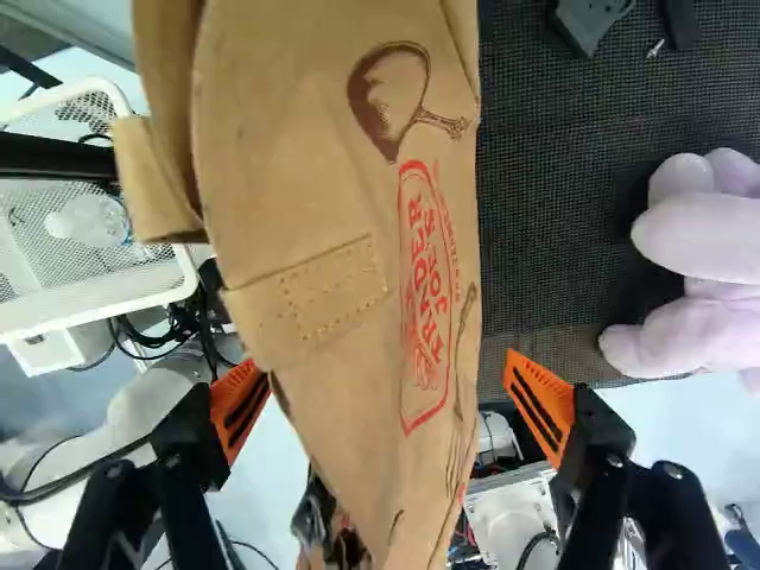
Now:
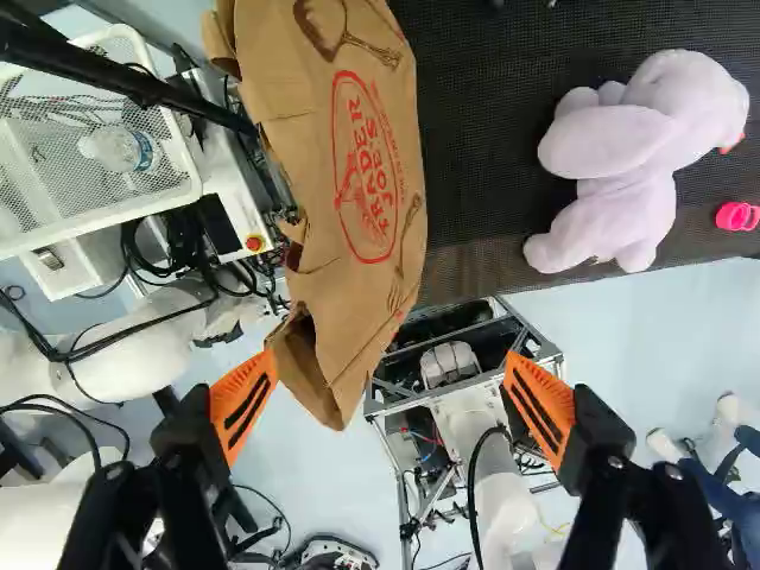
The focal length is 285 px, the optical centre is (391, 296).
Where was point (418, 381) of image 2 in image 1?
hidden
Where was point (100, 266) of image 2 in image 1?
[82, 343]
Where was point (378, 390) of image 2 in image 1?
hidden
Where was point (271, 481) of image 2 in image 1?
[271, 539]
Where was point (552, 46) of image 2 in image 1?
[652, 103]
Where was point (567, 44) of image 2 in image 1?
[670, 100]
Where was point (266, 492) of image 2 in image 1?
[265, 550]
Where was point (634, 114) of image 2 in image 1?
out of view
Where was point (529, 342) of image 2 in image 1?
hidden
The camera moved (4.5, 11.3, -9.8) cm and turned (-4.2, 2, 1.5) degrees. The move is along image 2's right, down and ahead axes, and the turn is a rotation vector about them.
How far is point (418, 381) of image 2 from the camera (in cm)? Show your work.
Match in image 1: hidden, so can't triangulate
Estimated depth ≈ 85.1 cm
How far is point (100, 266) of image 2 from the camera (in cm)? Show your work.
Match in image 1: (82, 343)
Lens distortion: too large to triangulate
Estimated depth ≈ 54.1 cm
